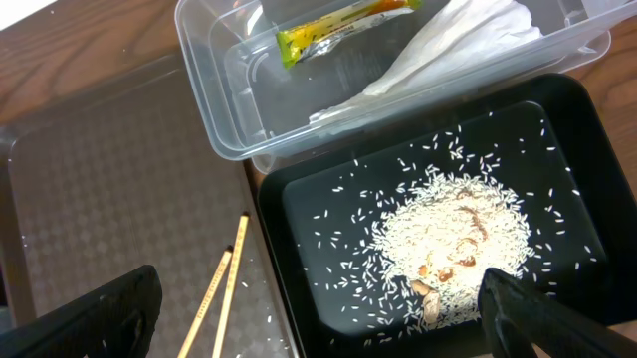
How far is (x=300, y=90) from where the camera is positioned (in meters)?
0.317

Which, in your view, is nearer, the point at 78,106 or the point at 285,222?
the point at 285,222

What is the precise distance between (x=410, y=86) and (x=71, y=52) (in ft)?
1.256

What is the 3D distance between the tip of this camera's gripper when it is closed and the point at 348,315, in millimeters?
225

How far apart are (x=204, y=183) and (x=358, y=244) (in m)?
0.167

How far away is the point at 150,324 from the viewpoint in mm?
93

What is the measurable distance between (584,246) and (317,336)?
24.3 centimetres

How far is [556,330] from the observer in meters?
0.064

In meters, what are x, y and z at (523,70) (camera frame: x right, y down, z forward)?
(0.173, -0.090, 0.267)

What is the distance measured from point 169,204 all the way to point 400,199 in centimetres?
23.4

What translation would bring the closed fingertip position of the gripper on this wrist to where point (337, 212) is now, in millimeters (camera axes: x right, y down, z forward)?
(21, -2, 210)

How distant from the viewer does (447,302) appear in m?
0.281

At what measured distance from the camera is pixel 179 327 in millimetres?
327

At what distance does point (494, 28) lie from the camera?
275mm

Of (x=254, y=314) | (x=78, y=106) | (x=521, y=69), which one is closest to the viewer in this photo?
(x=521, y=69)

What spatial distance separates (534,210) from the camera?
275 mm

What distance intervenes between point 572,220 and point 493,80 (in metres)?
0.136

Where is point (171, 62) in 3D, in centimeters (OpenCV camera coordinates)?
(-15.5, -12.4, 34.5)

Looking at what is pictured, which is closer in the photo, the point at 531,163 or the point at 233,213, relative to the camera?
the point at 531,163

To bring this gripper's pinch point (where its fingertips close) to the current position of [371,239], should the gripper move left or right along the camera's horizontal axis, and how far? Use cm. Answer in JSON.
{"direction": "right", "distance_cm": 5.2}

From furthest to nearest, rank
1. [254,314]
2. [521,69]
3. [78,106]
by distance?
[78,106]
[254,314]
[521,69]

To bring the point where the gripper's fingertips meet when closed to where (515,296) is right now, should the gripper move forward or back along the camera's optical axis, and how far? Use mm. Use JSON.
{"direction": "back", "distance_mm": 18}

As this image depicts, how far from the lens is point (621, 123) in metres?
0.271

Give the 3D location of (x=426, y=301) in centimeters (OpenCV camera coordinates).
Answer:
(9.8, 11.0, 28.4)

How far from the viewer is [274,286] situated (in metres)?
0.311

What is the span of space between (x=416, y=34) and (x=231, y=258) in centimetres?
27.0

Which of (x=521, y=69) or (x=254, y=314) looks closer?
(x=521, y=69)
